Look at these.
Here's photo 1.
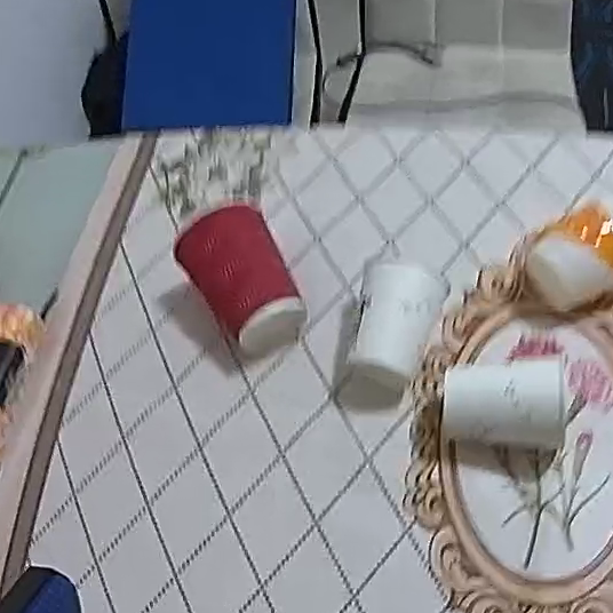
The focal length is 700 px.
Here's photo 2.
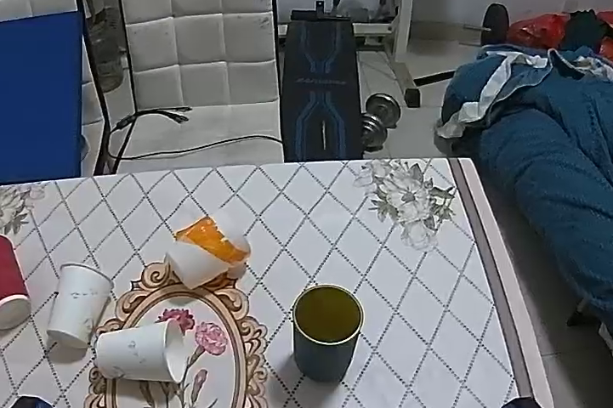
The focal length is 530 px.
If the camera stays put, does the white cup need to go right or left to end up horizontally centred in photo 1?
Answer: left
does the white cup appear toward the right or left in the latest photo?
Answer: left
